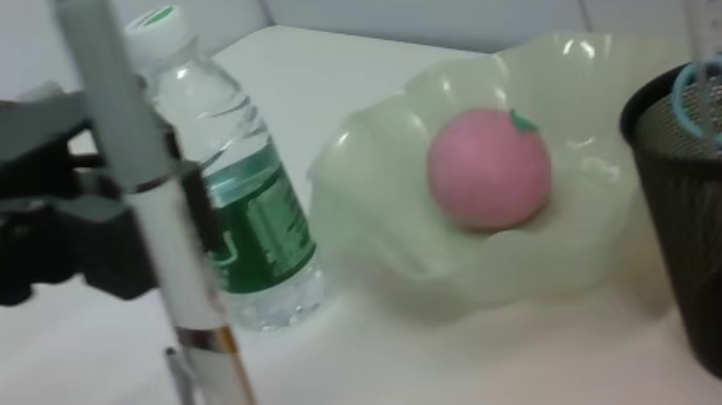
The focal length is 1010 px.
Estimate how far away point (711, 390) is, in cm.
39.1
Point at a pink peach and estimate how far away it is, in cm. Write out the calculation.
Position in the image: (486, 171)
Edges: (428, 170), (550, 170)
Apparent span = 550 - 428 = 122 px
Actual span ≈ 6.1 cm
Distance from the camera = focal length · actual span / apparent span = 1010 · 6.1 / 122 = 50.5 cm
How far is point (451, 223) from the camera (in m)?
0.550
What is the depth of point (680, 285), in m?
0.389
